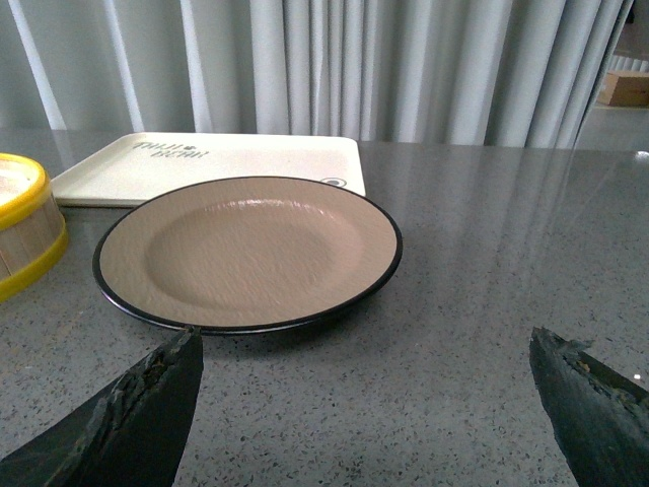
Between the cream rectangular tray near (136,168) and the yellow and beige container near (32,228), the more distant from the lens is the cream rectangular tray.
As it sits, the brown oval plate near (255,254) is 2.0 in tall.
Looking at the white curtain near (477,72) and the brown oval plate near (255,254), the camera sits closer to the brown oval plate.
